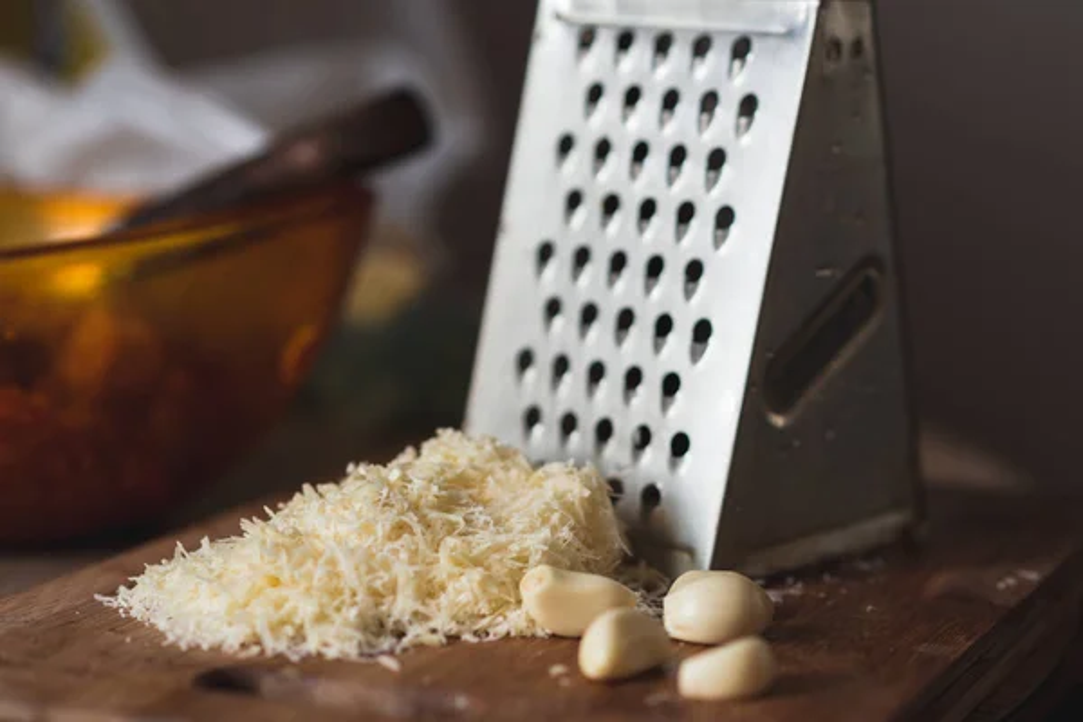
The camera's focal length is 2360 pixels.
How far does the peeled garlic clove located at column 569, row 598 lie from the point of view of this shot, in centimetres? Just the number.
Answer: 47.6
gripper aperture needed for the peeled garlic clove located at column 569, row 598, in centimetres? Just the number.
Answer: 1.3
